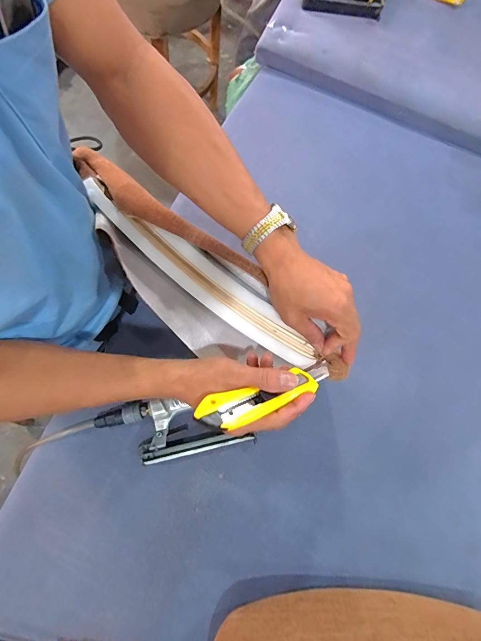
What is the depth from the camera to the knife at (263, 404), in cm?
34.7
